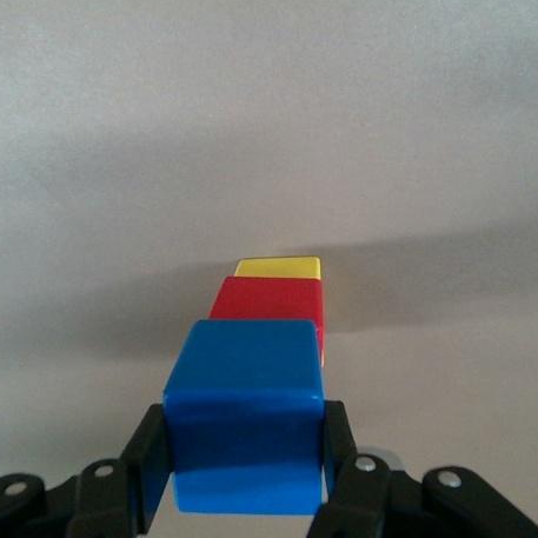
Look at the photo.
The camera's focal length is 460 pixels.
In this image, the depth of the blue block is roughly 13.8 centimetres.
The real width of the blue block is roughly 4.8 centimetres.
